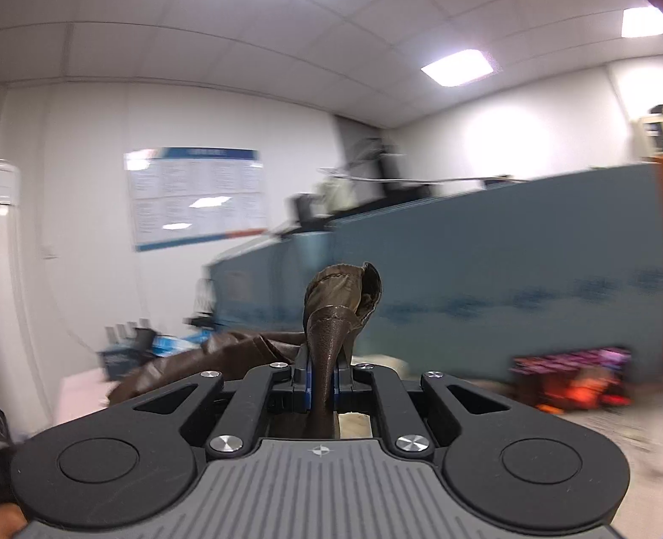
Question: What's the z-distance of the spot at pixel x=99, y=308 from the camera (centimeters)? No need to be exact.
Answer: 164 cm

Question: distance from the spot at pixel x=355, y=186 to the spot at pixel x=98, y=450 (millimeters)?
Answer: 513 mm

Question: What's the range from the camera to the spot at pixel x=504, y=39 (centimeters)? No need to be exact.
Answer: 197 cm

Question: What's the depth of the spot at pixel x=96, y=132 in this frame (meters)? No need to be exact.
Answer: 1.67 m

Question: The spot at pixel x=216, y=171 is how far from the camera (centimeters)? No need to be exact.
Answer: 239 cm

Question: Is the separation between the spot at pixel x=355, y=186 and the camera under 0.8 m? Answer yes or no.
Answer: yes

